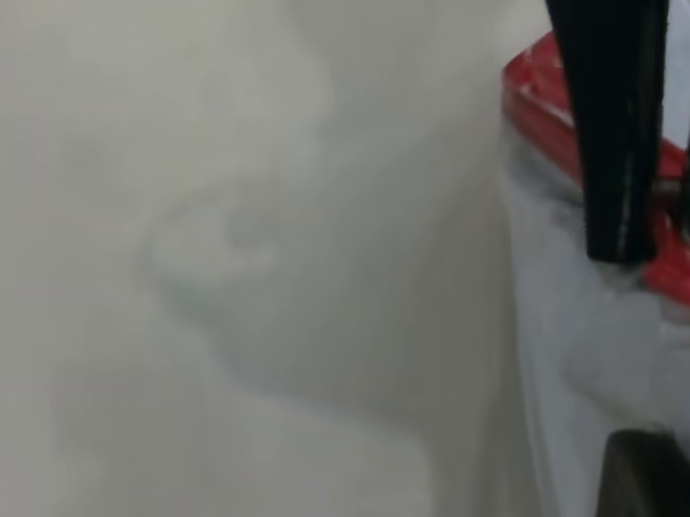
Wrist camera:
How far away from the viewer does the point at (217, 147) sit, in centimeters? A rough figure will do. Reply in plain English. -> The point at (217, 147) is at a depth of 34cm.
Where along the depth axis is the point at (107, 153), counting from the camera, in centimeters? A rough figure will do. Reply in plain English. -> Looking through the camera, the point at (107, 153) is about 34cm away.
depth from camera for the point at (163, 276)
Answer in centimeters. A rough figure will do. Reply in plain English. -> The range from the camera to the point at (163, 276) is 31cm.
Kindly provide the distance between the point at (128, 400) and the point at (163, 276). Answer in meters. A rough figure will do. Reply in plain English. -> A straight line from the point at (128, 400) to the point at (163, 276) would be 0.05m long.
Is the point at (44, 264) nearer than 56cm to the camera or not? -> yes
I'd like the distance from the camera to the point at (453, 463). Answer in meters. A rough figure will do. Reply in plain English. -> The point at (453, 463) sits 0.28m from the camera.
